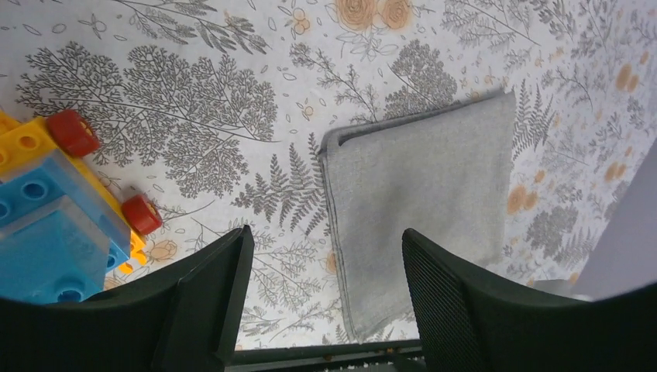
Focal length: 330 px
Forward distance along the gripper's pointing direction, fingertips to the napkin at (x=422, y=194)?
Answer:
15.6 cm.
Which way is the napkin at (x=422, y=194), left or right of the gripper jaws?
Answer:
Right.
